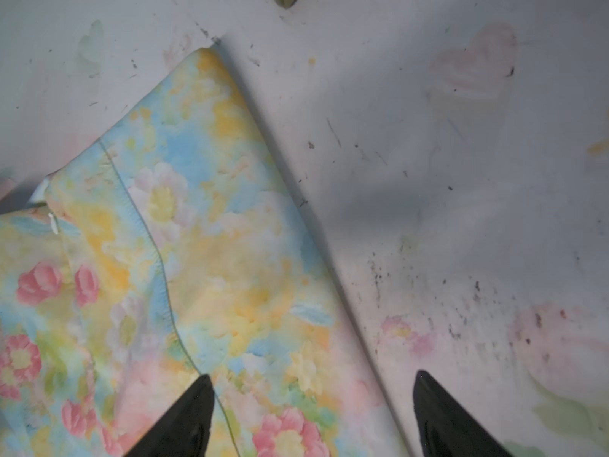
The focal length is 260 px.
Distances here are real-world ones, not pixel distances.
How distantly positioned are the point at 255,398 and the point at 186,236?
0.361ft

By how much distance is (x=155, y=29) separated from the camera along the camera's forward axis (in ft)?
0.680

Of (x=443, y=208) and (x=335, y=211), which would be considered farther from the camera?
(x=335, y=211)

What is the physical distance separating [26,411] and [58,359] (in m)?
0.069

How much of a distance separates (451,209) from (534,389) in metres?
0.087

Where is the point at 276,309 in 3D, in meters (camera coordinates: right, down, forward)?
(-0.017, 0.048, 0.161)

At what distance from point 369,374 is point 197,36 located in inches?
9.47

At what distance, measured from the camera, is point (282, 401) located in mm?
164

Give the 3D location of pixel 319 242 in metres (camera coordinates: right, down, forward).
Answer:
(0.010, 0.008, 0.157)

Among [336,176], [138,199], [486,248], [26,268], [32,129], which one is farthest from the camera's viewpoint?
[32,129]

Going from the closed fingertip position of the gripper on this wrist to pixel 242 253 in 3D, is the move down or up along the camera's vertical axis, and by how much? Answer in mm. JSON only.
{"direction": "up", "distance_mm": 39}

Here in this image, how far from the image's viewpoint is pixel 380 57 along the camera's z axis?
0.144m

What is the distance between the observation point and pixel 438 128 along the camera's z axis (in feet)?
0.435

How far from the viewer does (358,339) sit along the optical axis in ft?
0.481

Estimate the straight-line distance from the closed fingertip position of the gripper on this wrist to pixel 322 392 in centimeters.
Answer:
7.2

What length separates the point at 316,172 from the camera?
0.158 metres

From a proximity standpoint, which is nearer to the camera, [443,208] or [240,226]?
[443,208]

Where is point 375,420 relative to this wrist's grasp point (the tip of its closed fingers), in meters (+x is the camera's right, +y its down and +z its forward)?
(0.039, 0.048, 0.050)

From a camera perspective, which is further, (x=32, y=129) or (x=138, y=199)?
(x=32, y=129)

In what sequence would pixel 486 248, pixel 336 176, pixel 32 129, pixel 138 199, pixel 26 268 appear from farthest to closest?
pixel 32 129, pixel 26 268, pixel 138 199, pixel 336 176, pixel 486 248

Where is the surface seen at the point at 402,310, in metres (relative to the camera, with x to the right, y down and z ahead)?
(0.054, 0.042, 0.138)

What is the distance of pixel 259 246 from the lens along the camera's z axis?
16.0cm

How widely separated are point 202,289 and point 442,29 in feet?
0.631

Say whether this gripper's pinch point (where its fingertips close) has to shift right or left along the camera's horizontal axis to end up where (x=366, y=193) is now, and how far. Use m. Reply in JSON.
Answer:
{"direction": "right", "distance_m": 0.034}

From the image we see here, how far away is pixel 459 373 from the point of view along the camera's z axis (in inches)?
5.02

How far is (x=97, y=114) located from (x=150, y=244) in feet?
0.452

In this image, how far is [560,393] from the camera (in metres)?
0.113
